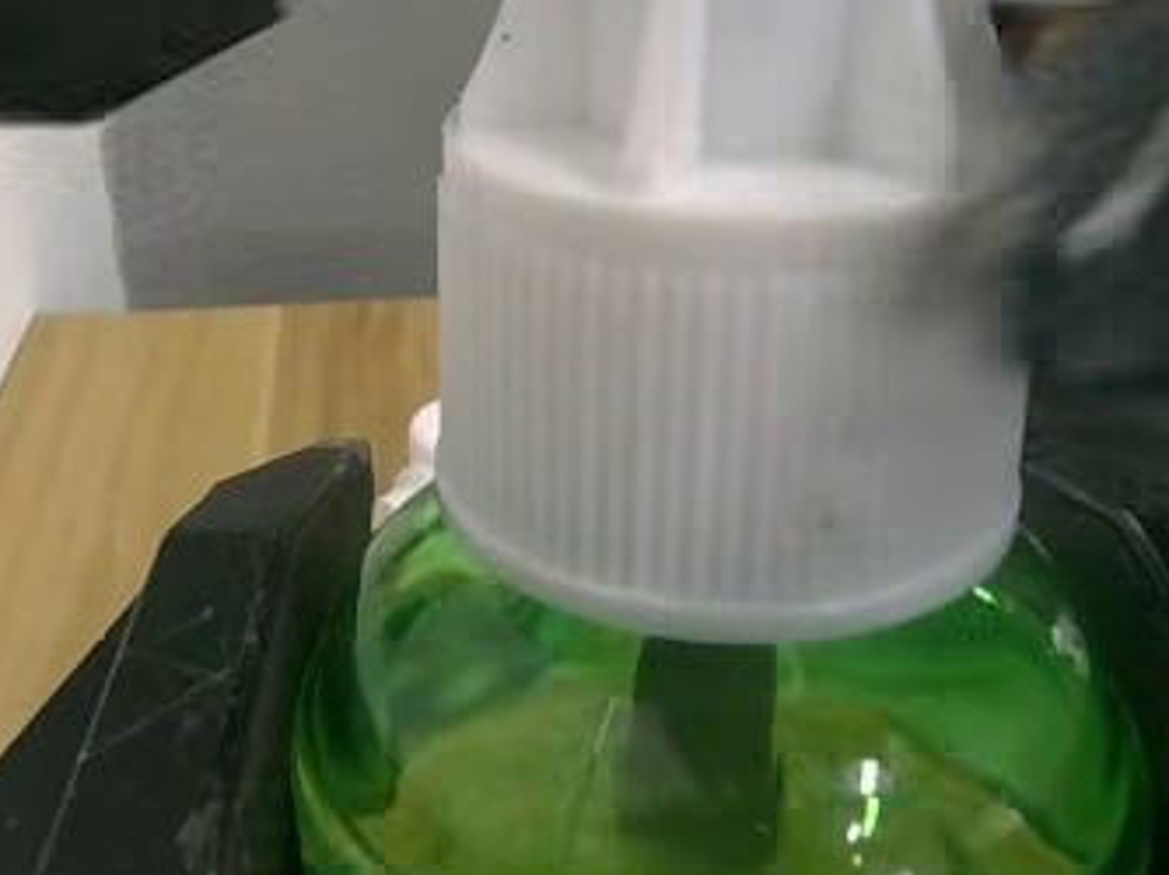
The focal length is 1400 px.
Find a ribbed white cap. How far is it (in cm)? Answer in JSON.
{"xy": [736, 421], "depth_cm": 5.7}
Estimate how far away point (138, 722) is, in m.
0.064
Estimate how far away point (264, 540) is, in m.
0.075
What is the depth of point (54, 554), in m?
0.414
